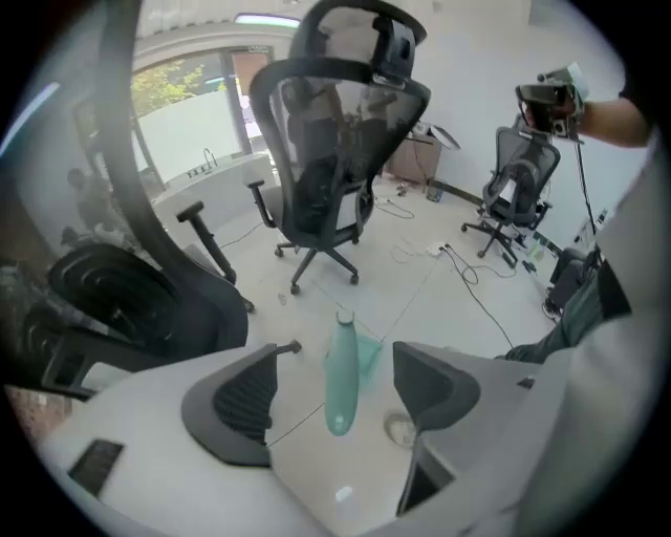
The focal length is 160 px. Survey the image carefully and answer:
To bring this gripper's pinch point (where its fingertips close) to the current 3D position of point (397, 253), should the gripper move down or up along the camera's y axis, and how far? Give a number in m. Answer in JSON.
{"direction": "up", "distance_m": 0.155}

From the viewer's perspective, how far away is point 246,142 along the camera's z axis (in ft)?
9.341

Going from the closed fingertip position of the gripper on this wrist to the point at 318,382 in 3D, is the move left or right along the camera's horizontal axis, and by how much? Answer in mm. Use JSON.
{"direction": "left", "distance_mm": 118}

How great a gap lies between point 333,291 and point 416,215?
1.340 m

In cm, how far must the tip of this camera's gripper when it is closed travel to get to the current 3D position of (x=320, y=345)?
89.0

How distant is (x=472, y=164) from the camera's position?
1.734 m

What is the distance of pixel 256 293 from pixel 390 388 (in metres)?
1.140

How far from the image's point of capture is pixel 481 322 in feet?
2.653

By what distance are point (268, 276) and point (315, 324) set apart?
62.2 centimetres

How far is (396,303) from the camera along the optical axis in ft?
3.245

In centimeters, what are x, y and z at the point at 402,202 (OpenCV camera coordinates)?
(83.0, -81.4, 190.9)

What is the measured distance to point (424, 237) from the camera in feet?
4.652

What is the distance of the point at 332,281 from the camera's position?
46.39 inches

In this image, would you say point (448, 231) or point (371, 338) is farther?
point (448, 231)

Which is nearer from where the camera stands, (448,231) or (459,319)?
(459,319)

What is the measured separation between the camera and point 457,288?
3.302 feet

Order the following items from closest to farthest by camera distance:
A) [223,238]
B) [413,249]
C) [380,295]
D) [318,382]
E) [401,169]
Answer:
1. [318,382]
2. [380,295]
3. [413,249]
4. [223,238]
5. [401,169]

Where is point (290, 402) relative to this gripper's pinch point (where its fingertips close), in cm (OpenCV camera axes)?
(-26.3, 68.3, 56.4)

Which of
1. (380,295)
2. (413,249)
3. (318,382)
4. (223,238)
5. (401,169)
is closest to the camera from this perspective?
(318,382)

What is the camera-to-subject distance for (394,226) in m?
1.569

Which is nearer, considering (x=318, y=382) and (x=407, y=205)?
(x=318, y=382)

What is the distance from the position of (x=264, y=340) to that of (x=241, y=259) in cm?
92.3

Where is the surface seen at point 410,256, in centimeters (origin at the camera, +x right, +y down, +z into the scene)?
(60.5, -7.4, 126.3)

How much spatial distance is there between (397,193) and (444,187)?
926mm

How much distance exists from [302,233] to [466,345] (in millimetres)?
1127

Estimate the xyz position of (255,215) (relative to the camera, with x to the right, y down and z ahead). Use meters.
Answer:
(-1.196, -0.717, 2.074)

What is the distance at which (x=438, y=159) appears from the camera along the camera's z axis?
79.46 inches
